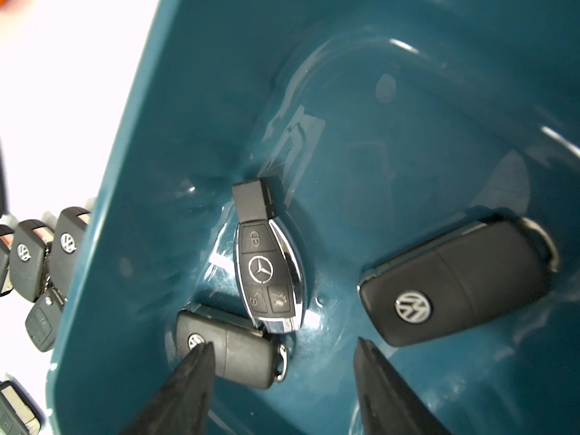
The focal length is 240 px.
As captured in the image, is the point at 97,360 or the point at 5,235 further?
the point at 5,235

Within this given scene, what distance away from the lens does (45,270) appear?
0.182 meters

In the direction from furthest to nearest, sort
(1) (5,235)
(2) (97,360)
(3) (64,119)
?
(1) (5,235) > (3) (64,119) > (2) (97,360)

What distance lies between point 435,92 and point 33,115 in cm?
25.6

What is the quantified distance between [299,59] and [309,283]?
10.1cm

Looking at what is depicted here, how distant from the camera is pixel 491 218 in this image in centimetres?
9.8

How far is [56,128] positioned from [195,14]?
0.176m

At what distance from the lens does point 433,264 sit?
3.87 inches

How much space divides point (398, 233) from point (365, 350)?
0.165 feet

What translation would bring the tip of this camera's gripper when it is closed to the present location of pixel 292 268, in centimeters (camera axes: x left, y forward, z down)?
(-0.4, 2.2, -2.8)

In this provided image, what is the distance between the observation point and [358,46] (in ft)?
0.337

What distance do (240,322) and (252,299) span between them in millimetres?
21

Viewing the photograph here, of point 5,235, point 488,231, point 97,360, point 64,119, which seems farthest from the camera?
point 5,235

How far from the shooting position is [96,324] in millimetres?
105

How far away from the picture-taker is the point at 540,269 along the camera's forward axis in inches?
3.46

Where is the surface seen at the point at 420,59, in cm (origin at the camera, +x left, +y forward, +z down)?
(-5.2, 9.9, -5.8)

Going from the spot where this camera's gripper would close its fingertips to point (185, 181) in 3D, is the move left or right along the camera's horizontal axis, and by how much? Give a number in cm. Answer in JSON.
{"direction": "left", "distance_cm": 4.1}

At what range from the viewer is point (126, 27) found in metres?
0.136

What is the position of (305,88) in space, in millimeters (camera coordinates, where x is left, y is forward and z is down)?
(-7, 113, -55)

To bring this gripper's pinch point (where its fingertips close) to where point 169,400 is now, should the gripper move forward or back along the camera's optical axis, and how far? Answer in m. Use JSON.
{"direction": "back", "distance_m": 0.030}

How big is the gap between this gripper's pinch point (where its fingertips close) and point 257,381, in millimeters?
54

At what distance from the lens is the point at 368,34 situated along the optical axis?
0.327 feet

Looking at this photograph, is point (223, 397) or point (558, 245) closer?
point (558, 245)

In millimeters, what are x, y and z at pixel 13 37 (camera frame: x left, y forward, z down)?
(193, 161, -117)

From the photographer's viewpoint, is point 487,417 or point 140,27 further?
point 140,27

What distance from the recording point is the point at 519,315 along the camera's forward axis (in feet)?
0.349

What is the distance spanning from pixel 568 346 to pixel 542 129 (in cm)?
8.0
